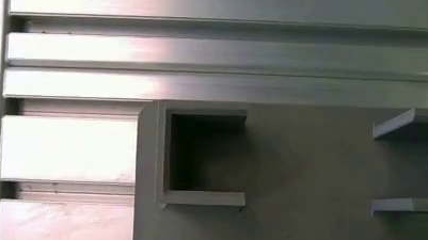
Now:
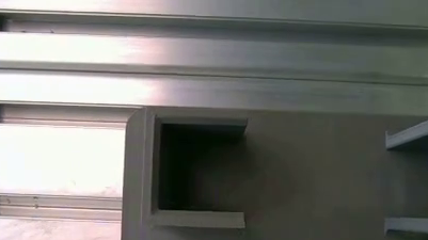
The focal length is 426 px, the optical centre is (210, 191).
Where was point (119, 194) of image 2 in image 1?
[132, 179]
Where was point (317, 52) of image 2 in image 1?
[311, 51]
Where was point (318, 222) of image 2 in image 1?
[312, 204]
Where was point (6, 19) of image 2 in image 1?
[28, 21]
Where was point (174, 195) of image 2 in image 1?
[183, 177]
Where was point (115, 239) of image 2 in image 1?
[128, 219]
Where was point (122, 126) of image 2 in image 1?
[134, 118]
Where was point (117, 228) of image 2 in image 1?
[130, 210]
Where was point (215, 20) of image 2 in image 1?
[218, 22]
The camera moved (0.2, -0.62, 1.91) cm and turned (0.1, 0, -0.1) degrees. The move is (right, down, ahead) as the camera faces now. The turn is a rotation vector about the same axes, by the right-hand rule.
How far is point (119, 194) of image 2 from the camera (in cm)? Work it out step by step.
Same point in image 1: (132, 179)
Lens distortion: small
Corrected for the turn = (132, 179) rotated by (-0.1, 0, 0.1) degrees = (132, 180)
Parallax in y = 180 - 194 = -14 px
Pixels from centre = 180 - 191 = -11 px
Depth = (focal length * move down - pixels from centre * move ahead) / parallax = (426 * (-0.62) - (-11) * 1.91) / (-14) = (-264.12 - (-21.01)) / (-14) = -243.11 / (-14) = 17.4 cm
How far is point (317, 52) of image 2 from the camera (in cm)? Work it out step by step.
Same point in image 1: (311, 51)
Lens distortion: small
Corrected for the turn = (311, 51) rotated by (-0.1, 0, 0.1) degrees = (311, 52)
Parallax in x = 311 - 317 = -6 px, too small to triangulate
Depth ≈ 18.3 cm
